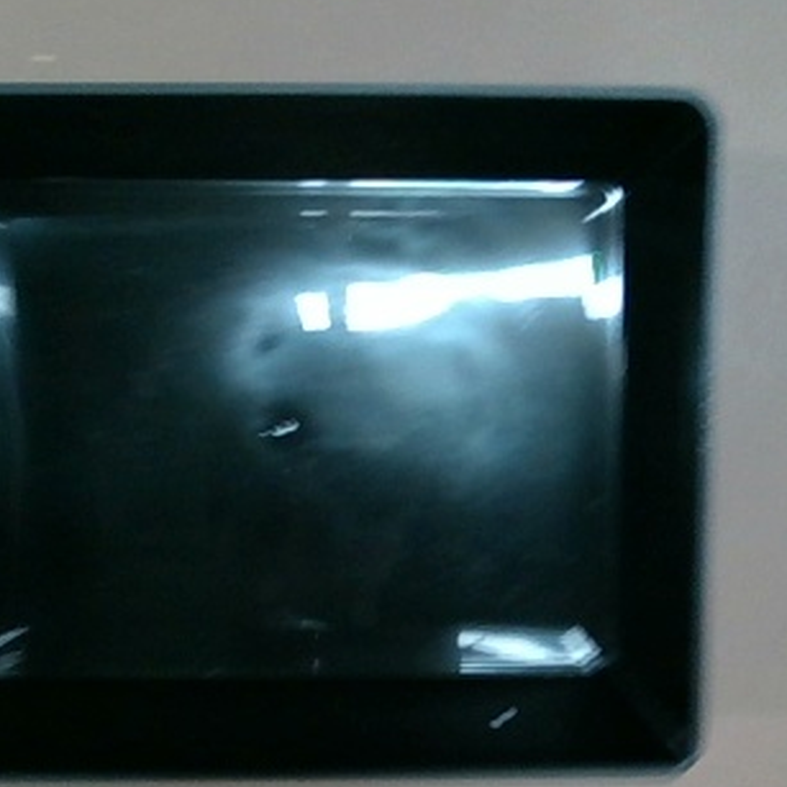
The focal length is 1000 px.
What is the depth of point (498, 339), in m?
0.433
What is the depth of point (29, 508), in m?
0.439
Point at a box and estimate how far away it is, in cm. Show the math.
Pixel: (247, 132)
Edges: (246, 93), (246, 778)
Apparent size = 778 − 93 = 685 px
Actual size ≈ 24.9 cm
Depth = focal length × actual size / apparent size = 1000 × 24.9 / 685 = 36.4 cm
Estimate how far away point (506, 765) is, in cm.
37.8
